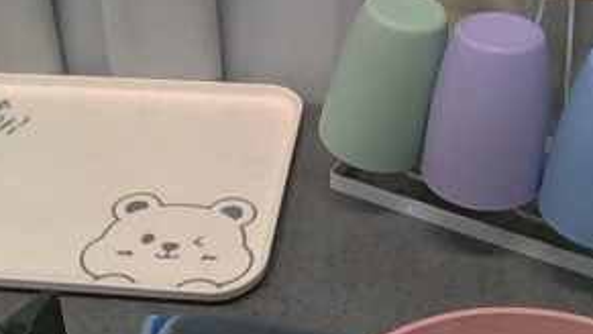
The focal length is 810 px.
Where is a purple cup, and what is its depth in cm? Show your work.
Location: (488, 125)
Edge pixels: (474, 207), (507, 13)
Apparent size = sqrt((507 - 474)**2 + (207 - 13)**2) = 197 px
True size ~ 12.1 cm
Distance = focal length * true size / apparent size = 810 * 12.1 / 197 = 49.8 cm
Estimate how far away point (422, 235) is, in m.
0.570
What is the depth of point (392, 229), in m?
0.577
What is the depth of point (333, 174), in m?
0.608
